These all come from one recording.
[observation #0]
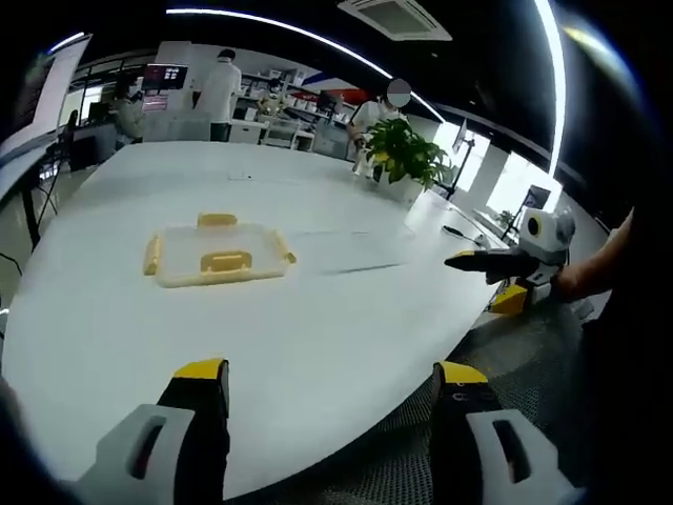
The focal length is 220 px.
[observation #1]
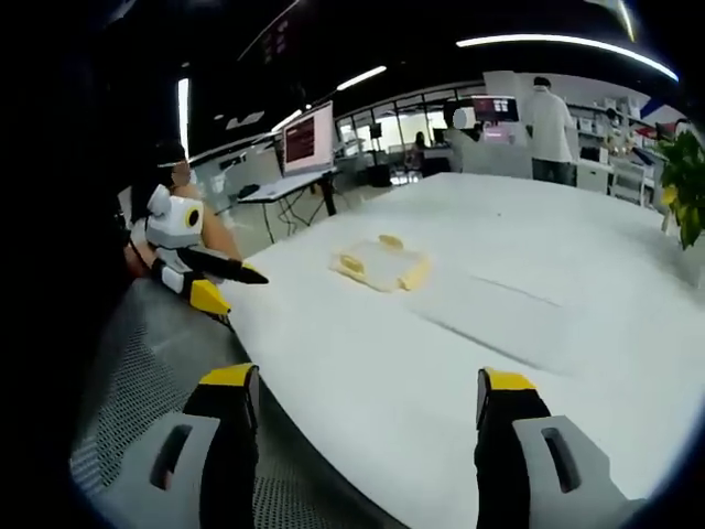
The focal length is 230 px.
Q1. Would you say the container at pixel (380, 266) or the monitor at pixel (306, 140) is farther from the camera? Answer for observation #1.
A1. monitor

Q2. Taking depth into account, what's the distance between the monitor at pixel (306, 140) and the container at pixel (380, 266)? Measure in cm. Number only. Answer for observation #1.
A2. 65.2

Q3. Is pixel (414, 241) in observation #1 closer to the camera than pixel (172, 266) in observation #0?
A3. No.

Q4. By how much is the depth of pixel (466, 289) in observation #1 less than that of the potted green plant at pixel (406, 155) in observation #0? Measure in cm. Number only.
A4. 43.6

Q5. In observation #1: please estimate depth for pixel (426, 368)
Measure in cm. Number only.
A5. 21.4

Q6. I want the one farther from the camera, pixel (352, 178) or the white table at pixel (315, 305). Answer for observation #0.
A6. pixel (352, 178)

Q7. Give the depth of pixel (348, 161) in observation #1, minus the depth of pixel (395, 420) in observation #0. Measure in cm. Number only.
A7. 476.4

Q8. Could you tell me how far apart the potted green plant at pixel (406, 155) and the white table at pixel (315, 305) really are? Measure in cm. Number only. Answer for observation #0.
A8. 72.2

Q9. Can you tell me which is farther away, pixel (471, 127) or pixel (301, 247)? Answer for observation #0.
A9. pixel (471, 127)

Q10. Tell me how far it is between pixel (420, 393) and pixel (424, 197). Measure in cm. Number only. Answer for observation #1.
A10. 69.4

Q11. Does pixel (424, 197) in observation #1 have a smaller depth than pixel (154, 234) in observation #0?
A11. No.

